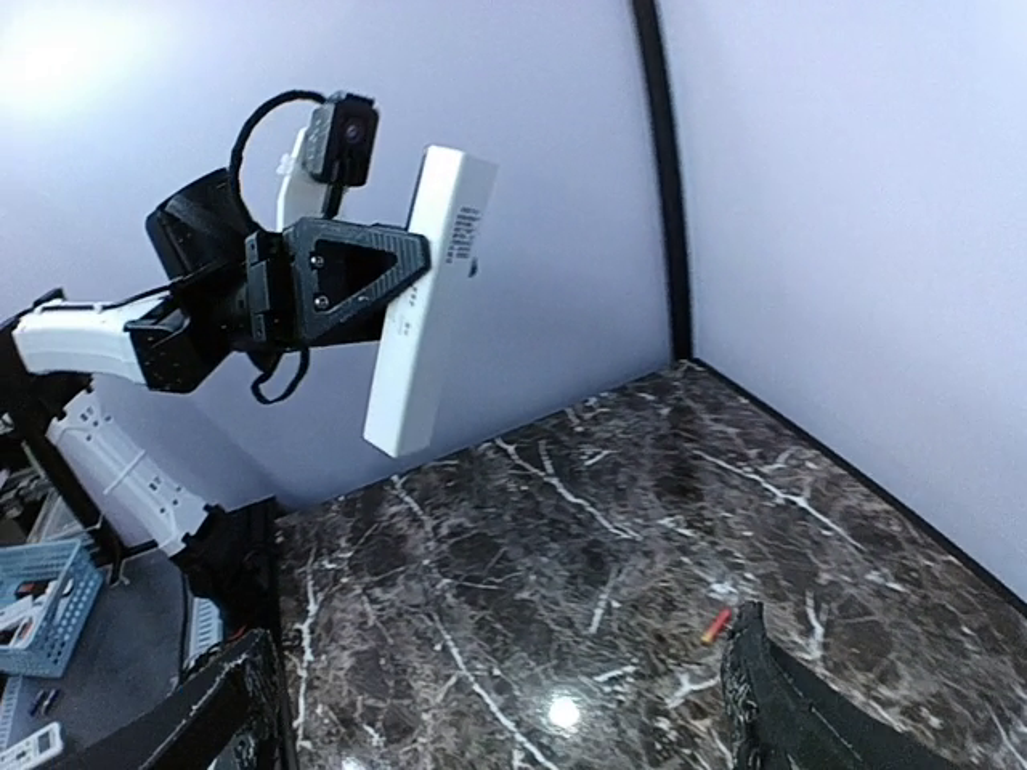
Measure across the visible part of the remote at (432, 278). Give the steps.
Actual size ≈ 15.0 cm
Edge pixels: (389, 455), (463, 152)
Size in pixels = sqrt((463 - 389)^2 + (455 - 152)^2) = 312 px
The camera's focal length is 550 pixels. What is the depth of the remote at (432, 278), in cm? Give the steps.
Distance = focal length * actual size / size in pixels = 550 * 15.0 / 312 = 26.4 cm
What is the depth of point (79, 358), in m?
0.377
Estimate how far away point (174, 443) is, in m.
0.684
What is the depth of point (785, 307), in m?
0.665
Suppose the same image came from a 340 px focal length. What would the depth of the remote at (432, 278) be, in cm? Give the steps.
Distance = focal length * actual size / size in pixels = 340 * 15.0 / 312 = 16.3 cm
